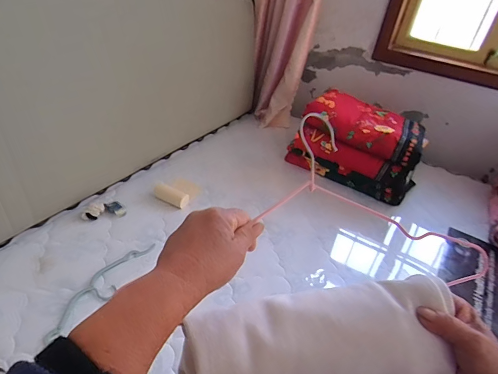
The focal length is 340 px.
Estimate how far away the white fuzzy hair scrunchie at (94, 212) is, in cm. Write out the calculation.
Edge pixels: (84, 220), (102, 202)
Physical span ~ 8.4 cm
Span in the image = sqrt((102 - 84)**2 + (220 - 202)**2) = 25 px
Distance = focal length * physical span / span in the image = 340 * 8.4 / 25 = 114.2 cm
